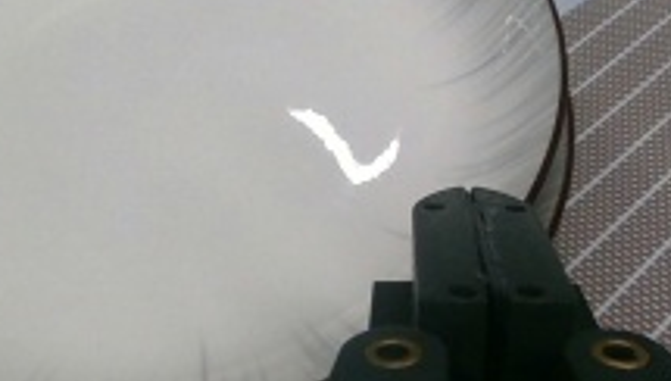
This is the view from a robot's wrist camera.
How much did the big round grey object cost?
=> I can't tell its price from a photo.
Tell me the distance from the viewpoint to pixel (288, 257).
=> 0.160m
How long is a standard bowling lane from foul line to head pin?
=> It is 60 feet, or about 18.3 metres.
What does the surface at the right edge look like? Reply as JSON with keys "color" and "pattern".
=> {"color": "brownish", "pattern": "small checks with pale lines"}
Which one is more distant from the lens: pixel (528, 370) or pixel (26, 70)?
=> pixel (26, 70)
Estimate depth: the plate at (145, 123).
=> 0.187m
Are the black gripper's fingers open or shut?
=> Shut, pressed together
